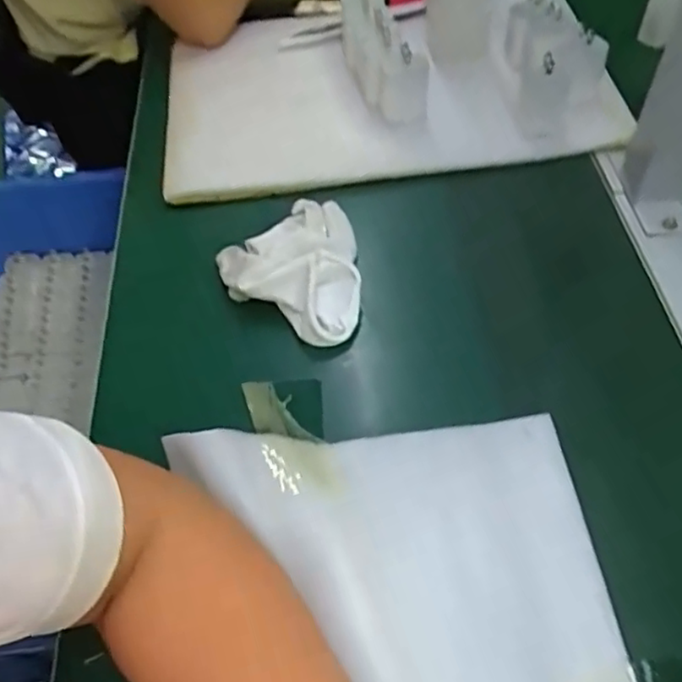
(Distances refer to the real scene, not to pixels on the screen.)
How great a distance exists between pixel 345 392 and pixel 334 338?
39 millimetres

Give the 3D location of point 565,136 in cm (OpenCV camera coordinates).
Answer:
(20.3, -18.5, 60.6)

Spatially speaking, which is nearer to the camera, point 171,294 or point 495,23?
point 171,294

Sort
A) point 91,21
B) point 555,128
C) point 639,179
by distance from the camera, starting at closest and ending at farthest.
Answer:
point 639,179, point 555,128, point 91,21

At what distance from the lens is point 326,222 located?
20.44 inches

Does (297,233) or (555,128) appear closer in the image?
(297,233)

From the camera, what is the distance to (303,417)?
440 millimetres

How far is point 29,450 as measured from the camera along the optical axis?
281 mm

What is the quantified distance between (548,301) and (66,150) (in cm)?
76.3

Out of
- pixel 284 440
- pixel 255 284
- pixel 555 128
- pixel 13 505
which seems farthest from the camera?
pixel 555 128

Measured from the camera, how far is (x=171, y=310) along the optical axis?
51.9cm

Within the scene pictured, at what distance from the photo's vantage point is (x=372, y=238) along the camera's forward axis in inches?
20.89

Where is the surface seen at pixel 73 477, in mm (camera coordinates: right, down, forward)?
(-115, 59, 284)

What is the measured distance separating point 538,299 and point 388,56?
25.1 cm

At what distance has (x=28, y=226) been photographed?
29.85 inches

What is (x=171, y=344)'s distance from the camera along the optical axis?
0.519 metres

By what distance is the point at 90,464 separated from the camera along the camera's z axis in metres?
0.295

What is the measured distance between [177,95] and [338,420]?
36.4 cm

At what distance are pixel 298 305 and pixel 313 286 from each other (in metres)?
0.017

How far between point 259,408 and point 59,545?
0.185m

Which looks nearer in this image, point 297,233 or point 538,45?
point 297,233

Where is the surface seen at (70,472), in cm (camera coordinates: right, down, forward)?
(-11.7, 5.7, 28.4)

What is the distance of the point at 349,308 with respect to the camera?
46.2 cm
